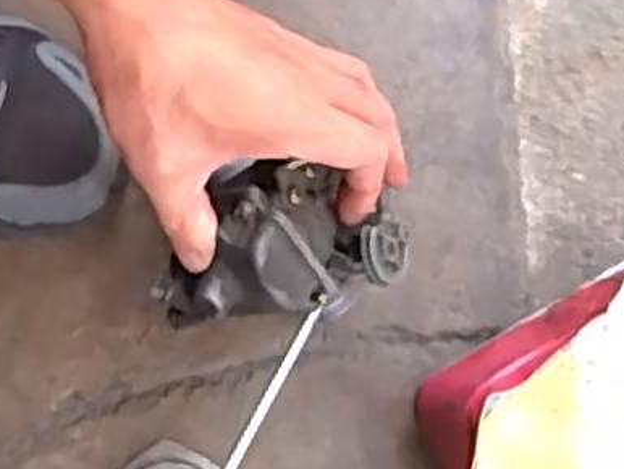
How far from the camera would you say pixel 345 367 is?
51.0 cm

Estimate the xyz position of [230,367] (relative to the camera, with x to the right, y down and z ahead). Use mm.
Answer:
(-42, 67, 507)

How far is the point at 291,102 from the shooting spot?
0.390 metres

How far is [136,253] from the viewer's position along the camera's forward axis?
0.516m

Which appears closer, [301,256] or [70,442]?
[301,256]

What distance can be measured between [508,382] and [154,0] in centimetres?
22.2

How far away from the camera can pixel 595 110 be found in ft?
1.832

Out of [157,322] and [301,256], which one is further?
[157,322]

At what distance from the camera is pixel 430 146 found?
1.754 feet

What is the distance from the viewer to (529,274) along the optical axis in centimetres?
52.6

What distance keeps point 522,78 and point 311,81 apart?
0.195m

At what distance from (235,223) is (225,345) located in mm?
106

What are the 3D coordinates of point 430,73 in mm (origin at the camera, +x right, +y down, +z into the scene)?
(65, -89, 541)

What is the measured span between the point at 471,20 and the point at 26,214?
0.864ft

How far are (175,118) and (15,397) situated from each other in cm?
20.5

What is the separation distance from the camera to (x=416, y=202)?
0.528 meters

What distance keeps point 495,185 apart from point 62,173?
0.227m

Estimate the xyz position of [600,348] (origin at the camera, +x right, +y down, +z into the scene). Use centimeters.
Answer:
(14.8, 5.8, 52.1)

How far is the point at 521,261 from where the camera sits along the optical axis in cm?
52.6

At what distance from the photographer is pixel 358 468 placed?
0.498m
